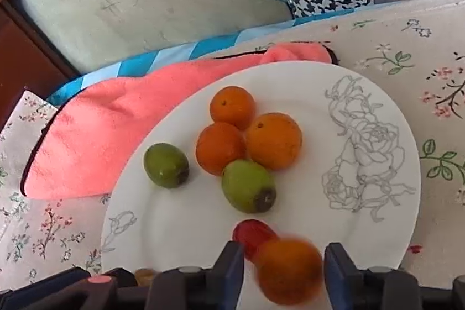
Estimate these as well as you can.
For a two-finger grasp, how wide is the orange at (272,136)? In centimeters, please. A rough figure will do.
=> 3
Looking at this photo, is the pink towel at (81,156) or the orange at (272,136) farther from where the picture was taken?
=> pink towel
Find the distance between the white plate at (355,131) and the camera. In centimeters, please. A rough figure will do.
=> 23
